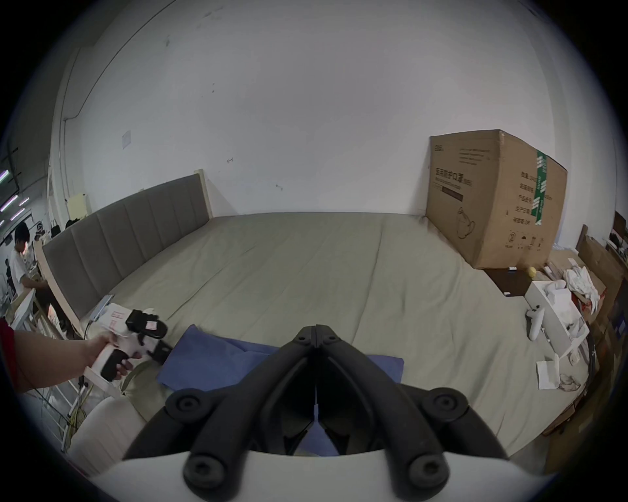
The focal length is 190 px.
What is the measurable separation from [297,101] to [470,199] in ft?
3.327

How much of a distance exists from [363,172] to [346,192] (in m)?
0.160

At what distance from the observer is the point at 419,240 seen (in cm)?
72.4

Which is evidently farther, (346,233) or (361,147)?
(361,147)

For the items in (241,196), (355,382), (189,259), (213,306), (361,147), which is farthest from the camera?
(241,196)

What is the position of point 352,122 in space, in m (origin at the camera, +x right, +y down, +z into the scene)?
(0.215, -0.718, 0.863)

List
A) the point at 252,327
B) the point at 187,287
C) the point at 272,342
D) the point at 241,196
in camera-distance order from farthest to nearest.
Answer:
the point at 241,196 → the point at 187,287 → the point at 252,327 → the point at 272,342

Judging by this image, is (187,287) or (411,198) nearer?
(187,287)

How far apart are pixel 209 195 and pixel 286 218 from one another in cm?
69.1

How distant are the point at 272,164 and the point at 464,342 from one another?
1216mm

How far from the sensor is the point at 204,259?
0.687 meters

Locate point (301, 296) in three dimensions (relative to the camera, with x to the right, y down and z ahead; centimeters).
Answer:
(-3.4, 11.9, 47.7)

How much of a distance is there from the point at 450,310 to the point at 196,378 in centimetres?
59.3

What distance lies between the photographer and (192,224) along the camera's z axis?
105.9cm

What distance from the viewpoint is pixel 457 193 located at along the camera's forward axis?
0.628m

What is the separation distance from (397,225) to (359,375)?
3.041ft

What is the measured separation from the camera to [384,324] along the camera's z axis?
0.375 metres

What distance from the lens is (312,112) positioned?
0.866m

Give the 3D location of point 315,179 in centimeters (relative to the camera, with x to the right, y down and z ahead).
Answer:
(0.7, -43.3, 106.1)

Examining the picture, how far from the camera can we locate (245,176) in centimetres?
111.4

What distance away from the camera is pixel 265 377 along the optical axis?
0.060 metres

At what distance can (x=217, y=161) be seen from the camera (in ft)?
3.558

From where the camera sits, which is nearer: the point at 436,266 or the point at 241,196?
the point at 436,266
